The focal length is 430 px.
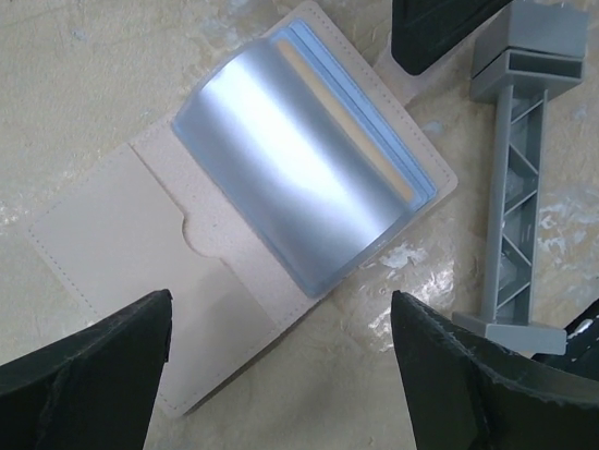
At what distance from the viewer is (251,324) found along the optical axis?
0.591 ft

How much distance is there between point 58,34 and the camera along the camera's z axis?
0.613ft

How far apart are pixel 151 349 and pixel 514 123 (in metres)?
0.163

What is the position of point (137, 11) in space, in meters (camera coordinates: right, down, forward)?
(-0.072, -0.095, 0.189)

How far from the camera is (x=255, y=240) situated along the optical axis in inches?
7.20

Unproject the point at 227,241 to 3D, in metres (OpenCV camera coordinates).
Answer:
(-0.031, 0.007, 0.182)

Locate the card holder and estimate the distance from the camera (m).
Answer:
(144, 240), 0.179 m

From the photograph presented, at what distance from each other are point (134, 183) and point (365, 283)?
107 mm

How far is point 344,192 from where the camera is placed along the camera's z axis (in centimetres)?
16.7

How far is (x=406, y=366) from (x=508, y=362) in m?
0.047

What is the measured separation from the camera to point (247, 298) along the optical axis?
18.1cm

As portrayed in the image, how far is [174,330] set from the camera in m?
0.178

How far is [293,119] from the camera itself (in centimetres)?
16.8

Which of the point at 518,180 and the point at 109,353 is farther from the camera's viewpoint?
the point at 518,180

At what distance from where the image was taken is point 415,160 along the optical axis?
0.590 feet

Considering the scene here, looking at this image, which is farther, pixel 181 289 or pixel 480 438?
pixel 181 289

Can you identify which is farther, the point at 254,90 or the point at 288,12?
the point at 288,12

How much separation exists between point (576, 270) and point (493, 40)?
0.108m
